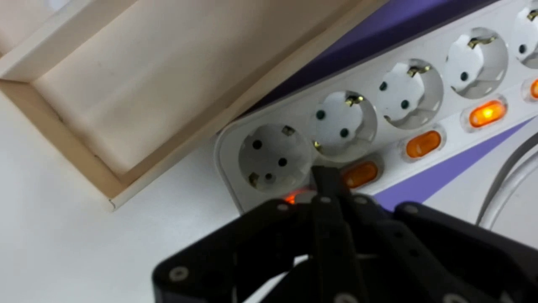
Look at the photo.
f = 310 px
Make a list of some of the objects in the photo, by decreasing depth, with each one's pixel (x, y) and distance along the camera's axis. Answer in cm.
1. white cable: [507, 188], 23.8 cm
2. white cable: [500, 180], 23.7 cm
3. wooden tray: [124, 90], 18.5 cm
4. white power strip: [370, 109], 17.4 cm

